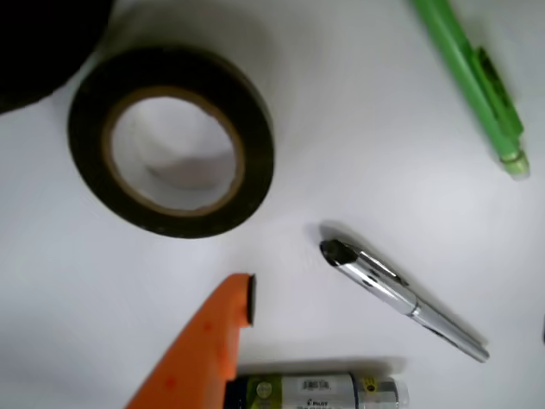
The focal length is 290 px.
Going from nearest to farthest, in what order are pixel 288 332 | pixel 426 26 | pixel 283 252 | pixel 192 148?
pixel 426 26 → pixel 192 148 → pixel 283 252 → pixel 288 332

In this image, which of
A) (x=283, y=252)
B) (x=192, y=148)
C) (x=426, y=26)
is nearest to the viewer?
(x=426, y=26)

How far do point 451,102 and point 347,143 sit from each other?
0.120ft

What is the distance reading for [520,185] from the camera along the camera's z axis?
115 mm

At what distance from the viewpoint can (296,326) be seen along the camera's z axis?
0.534 feet

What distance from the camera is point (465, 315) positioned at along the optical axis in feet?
0.510

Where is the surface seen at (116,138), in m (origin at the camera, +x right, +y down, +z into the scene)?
(-0.051, -0.022, 0.100)

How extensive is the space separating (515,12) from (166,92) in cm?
10.6

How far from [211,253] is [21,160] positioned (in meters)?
0.080

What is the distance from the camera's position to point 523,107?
99mm

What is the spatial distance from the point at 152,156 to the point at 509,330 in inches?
8.18

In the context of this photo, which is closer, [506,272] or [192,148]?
[192,148]

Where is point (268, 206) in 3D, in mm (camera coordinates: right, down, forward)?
(-2, 1, 122)

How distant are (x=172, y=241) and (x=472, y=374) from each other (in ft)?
0.675

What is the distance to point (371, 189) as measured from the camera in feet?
0.383

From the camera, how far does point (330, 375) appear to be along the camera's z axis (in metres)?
0.182

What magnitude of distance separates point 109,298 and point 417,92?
0.546 feet

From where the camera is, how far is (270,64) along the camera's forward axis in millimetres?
94

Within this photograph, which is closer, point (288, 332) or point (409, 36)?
point (409, 36)

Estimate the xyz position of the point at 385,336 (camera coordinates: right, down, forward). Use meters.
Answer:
(0.065, 0.076, 0.166)

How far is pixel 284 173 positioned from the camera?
11.4cm

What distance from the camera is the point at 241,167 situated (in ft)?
0.313

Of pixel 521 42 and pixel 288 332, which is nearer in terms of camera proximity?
pixel 521 42
